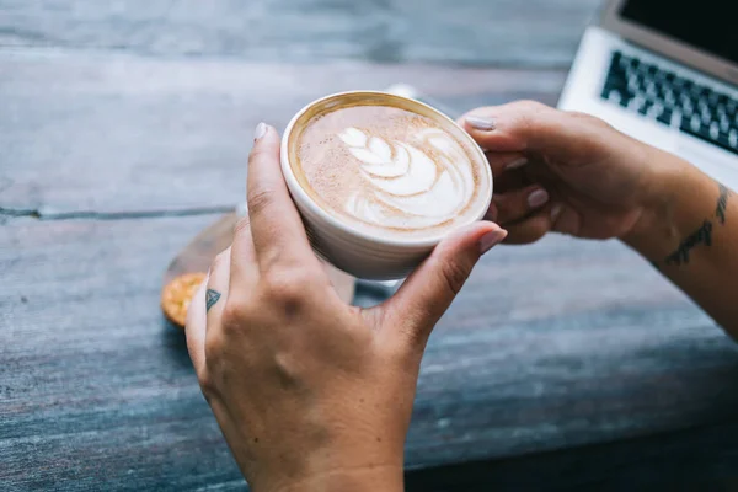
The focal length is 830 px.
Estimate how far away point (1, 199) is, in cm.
50.6
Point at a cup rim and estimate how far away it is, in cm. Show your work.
Location: (351, 228)
Edges: (282, 164), (491, 198)
Size in pixels = sqrt((491 - 282)^2 + (198 - 164)^2) = 212 px
Real size: about 10.0 cm
Distance = focal length * real size / size in pixels = 830 * 10.0 / 212 = 39.2 cm
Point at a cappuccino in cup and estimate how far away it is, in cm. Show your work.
Location: (380, 180)
Edges: (282, 153), (486, 207)
Size in pixels = sqrt((486 - 282)^2 + (207 - 153)^2) = 211 px
Real size: about 10.8 cm
Distance = focal length * real size / size in pixels = 830 * 10.8 / 211 = 42.5 cm
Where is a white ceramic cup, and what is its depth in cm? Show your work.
Location: (361, 241)
Edges: (346, 271), (415, 101)
Size in pixels = sqrt((415 - 346)^2 + (271 - 101)^2) = 183 px
Real size: about 8.7 cm
Distance = focal length * real size / size in pixels = 830 * 8.7 / 183 = 39.5 cm
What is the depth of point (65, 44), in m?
0.61
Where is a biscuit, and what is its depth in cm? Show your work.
Location: (180, 297)
Edges: (169, 319), (192, 273)
Size in pixels = sqrt((192 - 169)^2 + (319 - 273)^2) = 51 px
Real size: about 2.9 cm
Distance = focal length * real size / size in pixels = 830 * 2.9 / 51 = 47.2 cm
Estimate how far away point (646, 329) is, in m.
0.56
